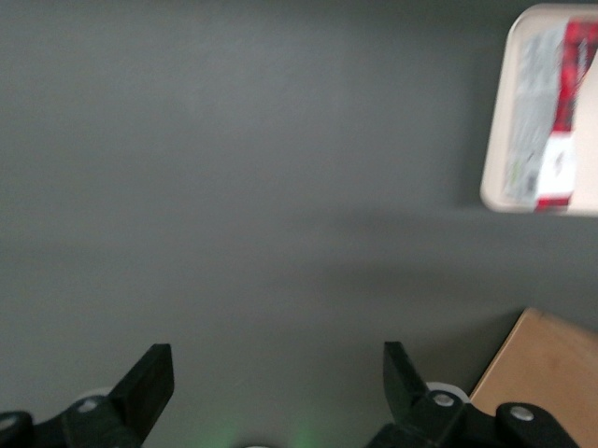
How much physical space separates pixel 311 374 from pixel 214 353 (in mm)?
177

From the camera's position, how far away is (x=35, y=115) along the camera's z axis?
0.535 metres

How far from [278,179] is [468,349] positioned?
432 mm

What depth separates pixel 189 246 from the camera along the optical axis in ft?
1.916

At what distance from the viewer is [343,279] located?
1.934 ft

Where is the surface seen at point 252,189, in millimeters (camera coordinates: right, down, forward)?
(-74, -61, 553)

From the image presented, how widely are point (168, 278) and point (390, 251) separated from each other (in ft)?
1.198

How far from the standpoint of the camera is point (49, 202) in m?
0.572

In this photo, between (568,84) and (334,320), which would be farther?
(334,320)

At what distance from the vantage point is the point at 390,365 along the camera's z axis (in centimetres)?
13.2

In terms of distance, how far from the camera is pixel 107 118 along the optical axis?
0.531 meters

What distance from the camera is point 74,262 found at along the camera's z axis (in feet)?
1.970

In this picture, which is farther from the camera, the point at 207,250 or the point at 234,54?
the point at 207,250

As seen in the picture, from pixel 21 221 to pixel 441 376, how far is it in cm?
75.4

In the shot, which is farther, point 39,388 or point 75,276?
point 39,388

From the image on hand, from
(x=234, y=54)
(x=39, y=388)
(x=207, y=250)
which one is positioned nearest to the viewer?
(x=234, y=54)

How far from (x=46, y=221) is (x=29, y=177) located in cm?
7.2

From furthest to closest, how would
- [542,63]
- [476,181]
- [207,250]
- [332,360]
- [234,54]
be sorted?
[332,360], [207,250], [476,181], [234,54], [542,63]

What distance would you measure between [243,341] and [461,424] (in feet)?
1.878

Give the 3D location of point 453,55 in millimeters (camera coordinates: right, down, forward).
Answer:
(207, -236, 489)

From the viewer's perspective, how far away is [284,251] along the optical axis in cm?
57.9

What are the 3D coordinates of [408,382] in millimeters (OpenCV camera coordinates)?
(34, 49, 114)

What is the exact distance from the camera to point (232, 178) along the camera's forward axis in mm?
550
